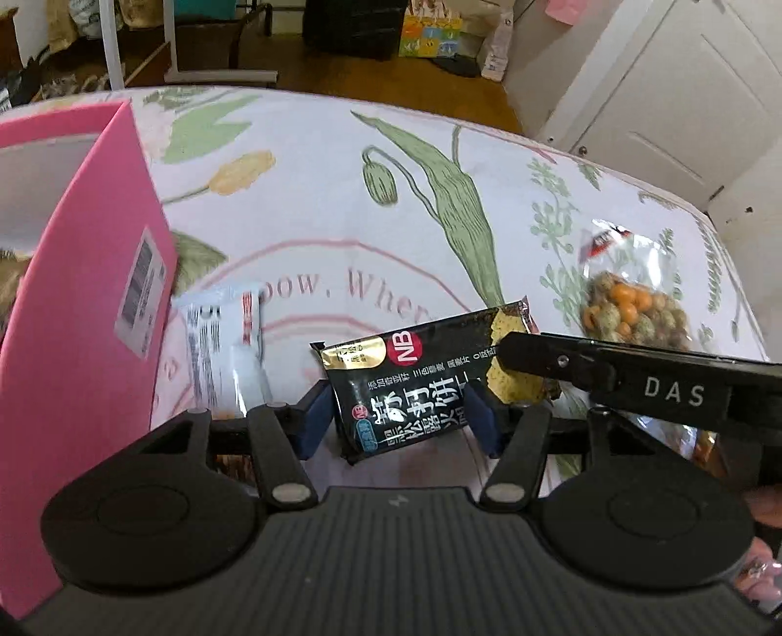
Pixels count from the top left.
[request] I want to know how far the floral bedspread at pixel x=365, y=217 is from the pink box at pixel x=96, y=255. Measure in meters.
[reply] 0.161m
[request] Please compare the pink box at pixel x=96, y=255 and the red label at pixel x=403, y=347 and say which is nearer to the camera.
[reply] the pink box
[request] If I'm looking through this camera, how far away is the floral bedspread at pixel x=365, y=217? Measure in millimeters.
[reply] 222mm
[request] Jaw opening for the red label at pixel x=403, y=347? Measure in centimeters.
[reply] 1.6cm
